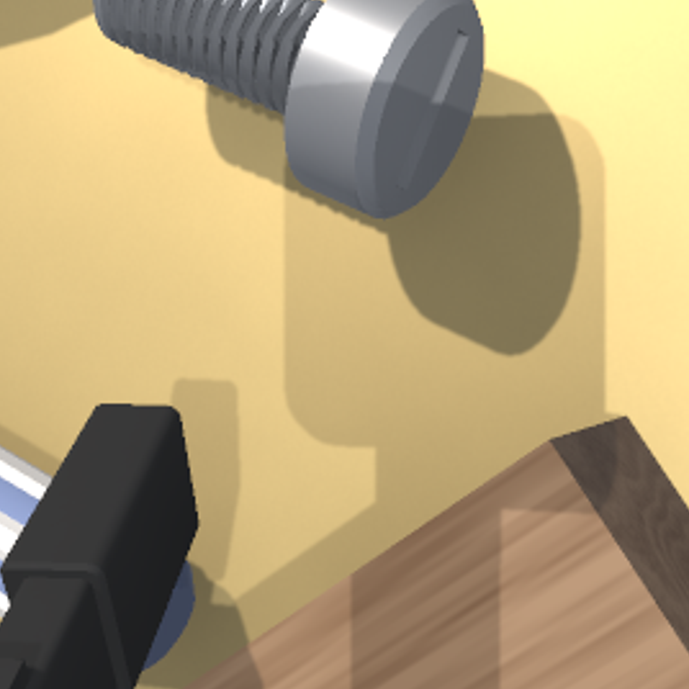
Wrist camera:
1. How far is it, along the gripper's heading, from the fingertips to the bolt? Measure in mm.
about 21 millimeters
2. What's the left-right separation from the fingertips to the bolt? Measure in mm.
left 20 millimeters
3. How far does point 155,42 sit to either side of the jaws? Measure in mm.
left 50 millimeters
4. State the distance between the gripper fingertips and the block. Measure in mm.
about 27 millimeters
